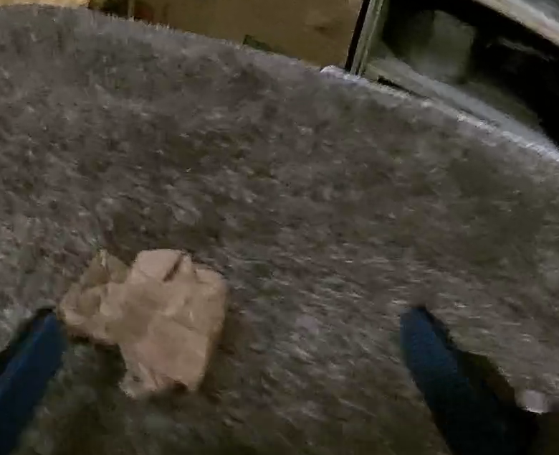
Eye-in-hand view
I need to know: is the point at column 223, row 354 over 20 cm from the camera? Write 1 for yes and 0 for no.
=> 0
Report the depth value at the point at column 122, row 145. Measure in centimetres.
=> 21.1
For this image, determine the depth of the point at column 99, row 37. Measure in centimetres.
=> 26.3
What is the depth value of the point at column 360, row 134, in centimetres?
=> 25.6
How much distance separates the camera from the point at column 319, row 341, in centimetres?
=> 17.2
How far would I have to move to get from the point at column 518, row 342 to the point at column 223, row 354 in a straight line, in centimetres?
=> 14.3
